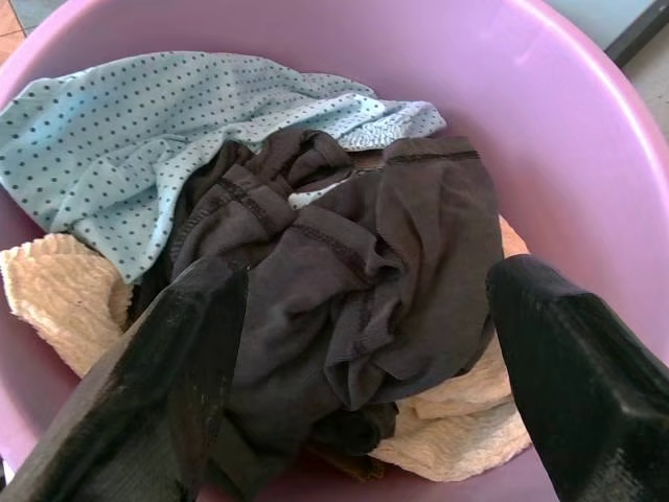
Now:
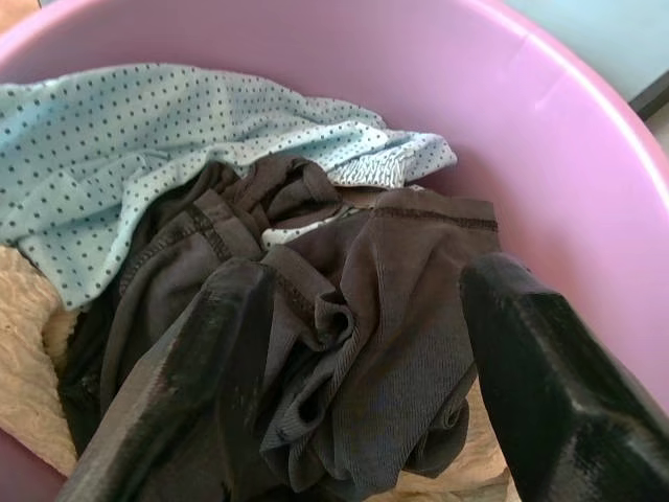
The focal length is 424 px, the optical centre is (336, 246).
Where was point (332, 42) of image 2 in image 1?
[325, 18]
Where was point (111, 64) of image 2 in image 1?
[129, 54]
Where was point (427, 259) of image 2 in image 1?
[442, 204]
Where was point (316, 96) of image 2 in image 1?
[311, 72]
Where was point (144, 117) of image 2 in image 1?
[163, 104]
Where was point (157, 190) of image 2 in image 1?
[188, 170]
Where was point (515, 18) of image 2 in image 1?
out of view
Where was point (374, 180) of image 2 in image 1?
[380, 143]
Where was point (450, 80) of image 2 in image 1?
[437, 45]
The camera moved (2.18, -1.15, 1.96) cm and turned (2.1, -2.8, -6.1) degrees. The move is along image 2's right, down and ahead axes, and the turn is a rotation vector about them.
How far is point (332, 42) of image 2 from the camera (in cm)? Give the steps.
Same point in image 1: (325, 18)
Lens distortion: small
Without the rotation = (325, 18) rotated by (-2.1, 2.8, 6.1) degrees = (369, 39)
Parallax in x = 369 - 332 = 37 px
Pixels from centre = 369 - 336 = 33 px
Depth = (focal length · move right - pixels from centre · move ahead) / parallax = (424 · 2.18 - 33 · 1.96) / 37 = (924.32 - 64.68) / 37 = 859.64 / 37 = 23.2 cm
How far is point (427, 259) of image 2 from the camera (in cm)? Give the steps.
Same point in image 1: (442, 204)
Lens distortion: small
Without the rotation = (442, 204) rotated by (-2.1, 2.8, 6.1) degrees = (467, 232)
Parallax in x = 467 - 427 = 40 px
Pixels from centre = 467 - 336 = 131 px
Depth = (focal length · move right - pixels from centre · move ahead) / parallax = (424 · 2.18 - 131 · 1.96) / 40 = (924.32 - 256.76) / 40 = 667.56 / 40 = 16.7 cm
